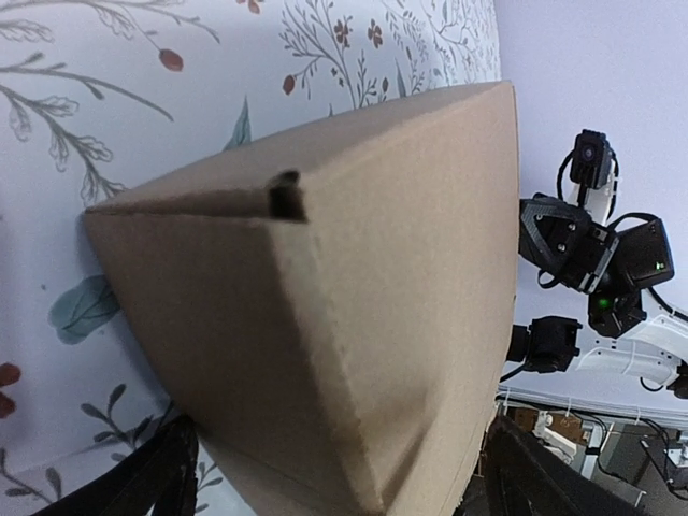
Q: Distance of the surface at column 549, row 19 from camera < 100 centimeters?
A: Yes.
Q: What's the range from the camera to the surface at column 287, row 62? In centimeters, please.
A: Roughly 12.0 centimeters.
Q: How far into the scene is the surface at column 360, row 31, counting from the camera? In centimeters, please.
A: Estimated at 16.0 centimeters.
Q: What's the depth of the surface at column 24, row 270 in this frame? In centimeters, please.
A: Roughly 5.7 centimeters from the viewpoint.
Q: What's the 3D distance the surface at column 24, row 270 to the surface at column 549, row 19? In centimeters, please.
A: Just about 84.4 centimeters.
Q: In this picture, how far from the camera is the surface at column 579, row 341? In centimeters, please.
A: Looks like 47.4 centimeters.
